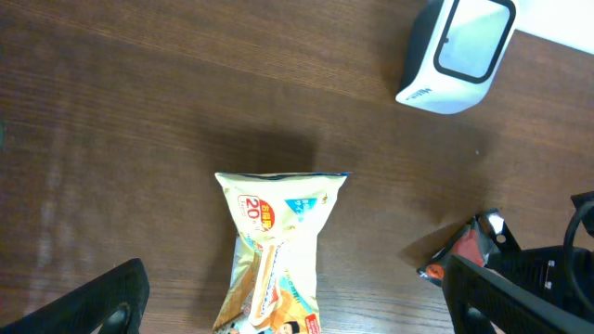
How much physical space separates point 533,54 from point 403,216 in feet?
1.000

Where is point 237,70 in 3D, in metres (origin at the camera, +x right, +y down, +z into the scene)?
(-0.069, -0.110, 0.340)

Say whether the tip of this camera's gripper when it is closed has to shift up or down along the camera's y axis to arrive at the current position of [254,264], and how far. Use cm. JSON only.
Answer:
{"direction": "down", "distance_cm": 6.0}

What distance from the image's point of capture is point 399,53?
38.2cm

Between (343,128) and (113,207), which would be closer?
(113,207)

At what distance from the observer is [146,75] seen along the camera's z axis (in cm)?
32.1

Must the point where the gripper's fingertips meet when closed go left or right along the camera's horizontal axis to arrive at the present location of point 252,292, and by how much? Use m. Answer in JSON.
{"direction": "left", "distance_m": 0.042}

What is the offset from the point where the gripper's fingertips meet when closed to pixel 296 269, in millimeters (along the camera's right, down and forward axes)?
(-1, 78, 237)

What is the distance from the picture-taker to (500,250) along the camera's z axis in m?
0.352

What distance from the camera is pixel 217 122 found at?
33.7cm

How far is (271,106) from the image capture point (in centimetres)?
34.9

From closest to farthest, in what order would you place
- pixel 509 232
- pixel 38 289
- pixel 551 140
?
pixel 38 289 → pixel 509 232 → pixel 551 140

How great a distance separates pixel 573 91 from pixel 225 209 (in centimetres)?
52.4

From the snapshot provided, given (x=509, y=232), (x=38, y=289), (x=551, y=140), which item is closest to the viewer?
(x=38, y=289)

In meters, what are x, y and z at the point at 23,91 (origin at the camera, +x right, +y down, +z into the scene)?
(-0.273, -0.076, 0.297)

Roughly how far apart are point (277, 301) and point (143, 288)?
9.86 inches

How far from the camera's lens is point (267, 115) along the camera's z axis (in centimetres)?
34.8

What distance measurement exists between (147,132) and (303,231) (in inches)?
7.75

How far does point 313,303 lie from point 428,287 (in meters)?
0.165

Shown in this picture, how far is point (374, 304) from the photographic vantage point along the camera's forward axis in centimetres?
37.8

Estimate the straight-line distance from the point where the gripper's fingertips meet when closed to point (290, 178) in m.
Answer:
0.201

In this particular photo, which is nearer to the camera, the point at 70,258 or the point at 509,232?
the point at 70,258

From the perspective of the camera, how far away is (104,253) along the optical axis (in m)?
0.314

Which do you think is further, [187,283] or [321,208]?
[187,283]

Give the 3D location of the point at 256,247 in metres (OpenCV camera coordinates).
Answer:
(-0.038, 0.073, 0.277)

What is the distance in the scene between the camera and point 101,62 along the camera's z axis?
1.022 ft

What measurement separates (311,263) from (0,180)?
0.319 metres
